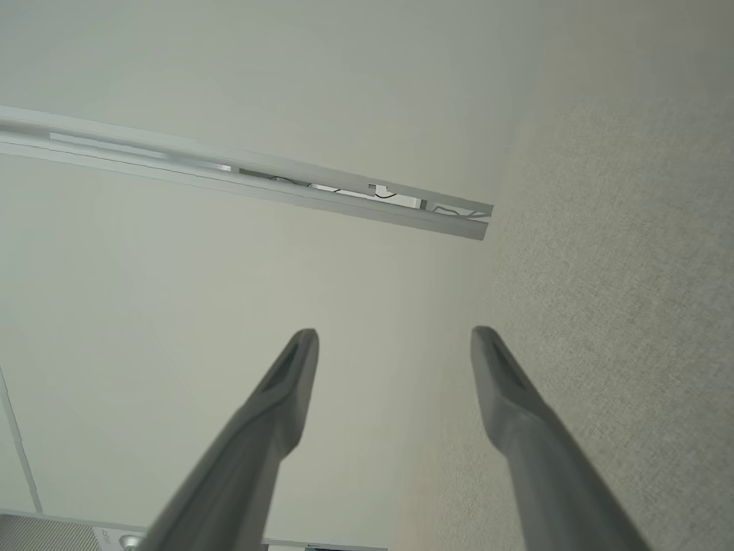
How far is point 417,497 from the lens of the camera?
52.3 centimetres

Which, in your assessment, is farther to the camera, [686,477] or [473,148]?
[473,148]

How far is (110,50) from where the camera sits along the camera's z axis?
25.83 inches

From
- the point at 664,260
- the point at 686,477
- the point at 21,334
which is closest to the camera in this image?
the point at 686,477

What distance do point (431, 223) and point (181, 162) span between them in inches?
18.25

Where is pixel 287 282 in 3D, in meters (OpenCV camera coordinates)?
(-0.159, 0.014, 0.765)

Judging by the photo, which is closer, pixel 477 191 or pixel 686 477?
pixel 686 477

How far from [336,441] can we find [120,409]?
0.490m

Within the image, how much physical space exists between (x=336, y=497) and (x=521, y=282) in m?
0.826

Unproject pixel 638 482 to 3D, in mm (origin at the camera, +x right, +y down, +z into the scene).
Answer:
(117, 89, 147)

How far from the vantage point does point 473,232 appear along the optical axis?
0.724m

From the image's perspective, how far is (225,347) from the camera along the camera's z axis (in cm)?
80.7

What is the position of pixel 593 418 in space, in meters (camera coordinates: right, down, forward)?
(0.117, 0.074, 0.182)

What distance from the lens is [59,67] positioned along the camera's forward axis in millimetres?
667

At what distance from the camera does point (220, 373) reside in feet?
2.705

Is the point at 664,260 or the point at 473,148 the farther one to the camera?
the point at 473,148

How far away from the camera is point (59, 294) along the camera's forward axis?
78.8cm

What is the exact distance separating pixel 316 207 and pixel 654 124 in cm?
59.1

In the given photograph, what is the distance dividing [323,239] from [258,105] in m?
0.249

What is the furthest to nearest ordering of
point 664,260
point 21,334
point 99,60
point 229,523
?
point 21,334 → point 99,60 → point 664,260 → point 229,523

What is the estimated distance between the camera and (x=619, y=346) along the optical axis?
17.6 centimetres

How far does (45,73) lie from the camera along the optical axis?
0.671 metres

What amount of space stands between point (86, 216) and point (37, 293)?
8.19 inches
